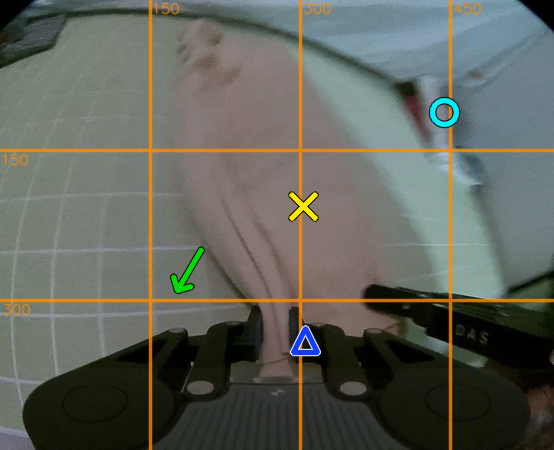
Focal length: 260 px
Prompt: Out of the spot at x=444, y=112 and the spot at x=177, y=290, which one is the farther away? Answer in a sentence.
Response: My answer is the spot at x=444, y=112.

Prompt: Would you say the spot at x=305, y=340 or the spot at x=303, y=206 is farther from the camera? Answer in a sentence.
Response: The spot at x=303, y=206 is further.

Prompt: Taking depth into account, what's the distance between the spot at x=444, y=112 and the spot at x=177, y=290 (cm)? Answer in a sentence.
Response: That's roughly 68.4 cm.

